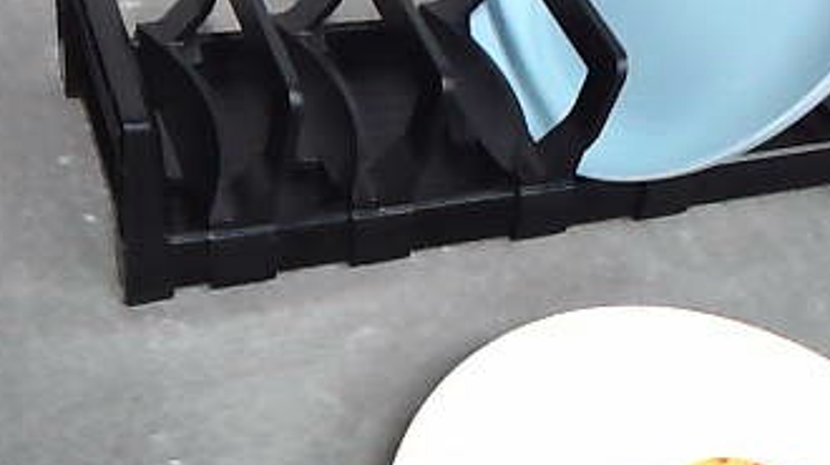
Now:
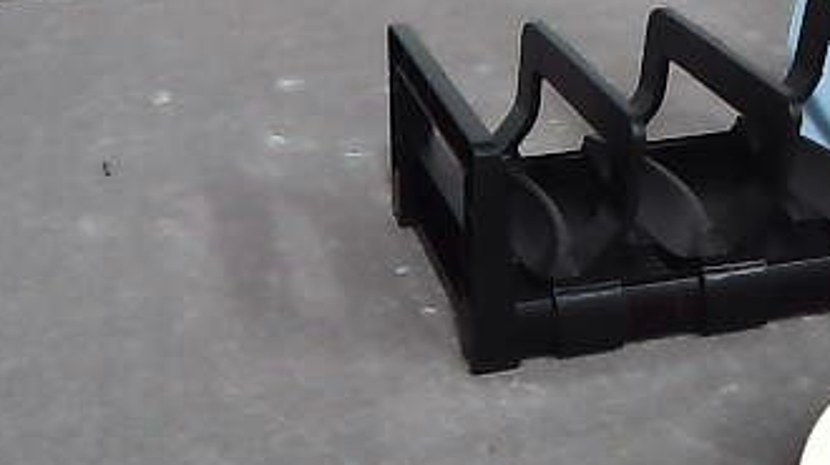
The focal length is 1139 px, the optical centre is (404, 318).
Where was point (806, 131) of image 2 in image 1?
[478, 36]
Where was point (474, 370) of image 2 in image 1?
[127, 301]
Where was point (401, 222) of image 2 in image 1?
[67, 92]
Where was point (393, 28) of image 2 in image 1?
out of view
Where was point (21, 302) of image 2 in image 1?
out of view
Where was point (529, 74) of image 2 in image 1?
out of view
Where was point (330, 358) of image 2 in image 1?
out of view
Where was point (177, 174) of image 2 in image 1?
out of view
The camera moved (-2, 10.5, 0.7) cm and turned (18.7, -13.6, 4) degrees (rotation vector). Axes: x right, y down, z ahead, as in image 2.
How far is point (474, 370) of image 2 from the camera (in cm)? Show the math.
In image 1: (127, 301)
Lens distortion: small
Without the rotation = (127, 301) rotated by (-18.7, 13.6, -4) degrees = (411, 692)
Shift in y = 692 - 370 = 322 px
Pixels from centre = 692 - 318 = 374 px
Depth = (focal length * move down - pixels from centre * move ahead) / shift = (1139 * 10.5 - 374 * 0.7) / 322 = (11959.5 - 261.8) / 322 = 11697.7 / 322 = 36.3 cm
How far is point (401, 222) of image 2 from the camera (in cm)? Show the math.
In image 1: (67, 92)
Lens distortion: small
Without the rotation = (67, 92) rotated by (-18.7, 13.6, -4) degrees = (349, 484)
Shift in y = 484 - 222 = 262 px
Pixels from centre = 484 - 318 = 166 px
Depth = (focal length * move down - pixels from centre * move ahead) / shift = (1139 * 10.5 - 166 * 0.7) / 262 = (11959.5 - 116.2) / 262 = 11843.3 / 262 = 45.2 cm
